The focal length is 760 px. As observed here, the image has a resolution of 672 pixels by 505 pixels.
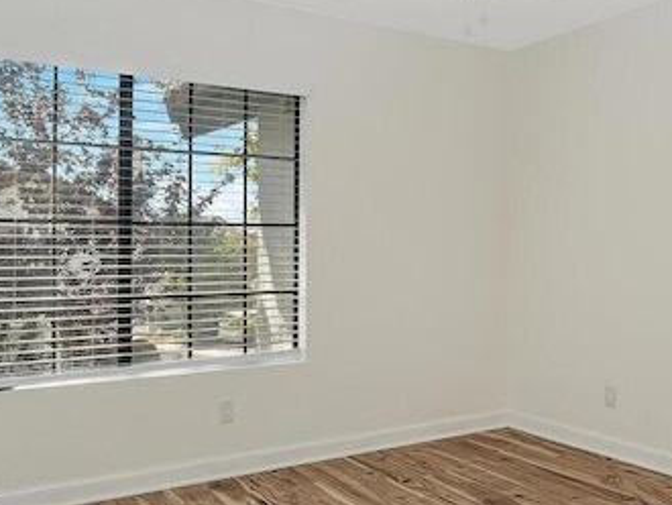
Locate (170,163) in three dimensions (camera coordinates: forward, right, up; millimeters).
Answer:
(4126, -845, 462)

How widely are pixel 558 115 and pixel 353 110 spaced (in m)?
1.30

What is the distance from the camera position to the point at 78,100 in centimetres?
391

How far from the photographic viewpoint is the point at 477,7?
4.20 metres

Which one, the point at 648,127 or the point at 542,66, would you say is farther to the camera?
the point at 542,66

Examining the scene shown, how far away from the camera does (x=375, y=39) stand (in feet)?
15.2

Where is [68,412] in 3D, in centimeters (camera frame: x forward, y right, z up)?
(384, -125, -76)

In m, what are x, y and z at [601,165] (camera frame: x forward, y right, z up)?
(4.35, 1.57, 0.51)

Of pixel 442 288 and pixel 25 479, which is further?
pixel 442 288

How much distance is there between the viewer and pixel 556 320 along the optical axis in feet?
15.3

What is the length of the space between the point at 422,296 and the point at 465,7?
69.3 inches

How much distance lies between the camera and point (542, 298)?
4789mm

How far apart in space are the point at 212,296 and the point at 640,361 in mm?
2380

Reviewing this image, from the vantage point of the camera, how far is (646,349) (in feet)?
13.2

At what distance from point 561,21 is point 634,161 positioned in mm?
962

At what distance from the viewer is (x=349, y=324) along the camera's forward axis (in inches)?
179

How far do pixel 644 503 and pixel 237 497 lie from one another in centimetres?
196

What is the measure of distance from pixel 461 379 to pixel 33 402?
98.2 inches

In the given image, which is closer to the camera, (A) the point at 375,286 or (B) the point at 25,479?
(B) the point at 25,479

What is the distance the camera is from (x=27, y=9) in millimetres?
3747

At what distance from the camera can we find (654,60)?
4.00 meters
